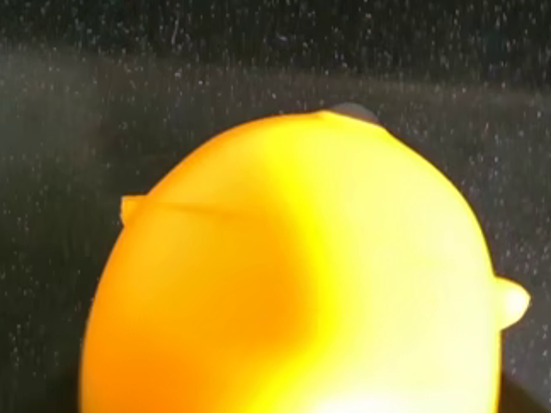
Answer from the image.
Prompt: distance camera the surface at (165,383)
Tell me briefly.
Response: The camera is separated from the surface at (165,383) by 6.3 centimetres.

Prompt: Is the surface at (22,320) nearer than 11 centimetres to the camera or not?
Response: no

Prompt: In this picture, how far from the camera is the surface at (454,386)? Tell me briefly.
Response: The range from the camera to the surface at (454,386) is 6.6 centimetres.

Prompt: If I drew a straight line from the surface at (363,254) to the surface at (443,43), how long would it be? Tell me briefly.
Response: From the surface at (363,254) to the surface at (443,43) it is 18.8 centimetres.

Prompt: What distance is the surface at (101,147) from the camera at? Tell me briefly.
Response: Along the camera's viewing axis, the surface at (101,147) is 21.4 centimetres out.

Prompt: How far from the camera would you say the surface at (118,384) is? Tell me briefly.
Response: The estimated depth of the surface at (118,384) from the camera is 6.6 centimetres.

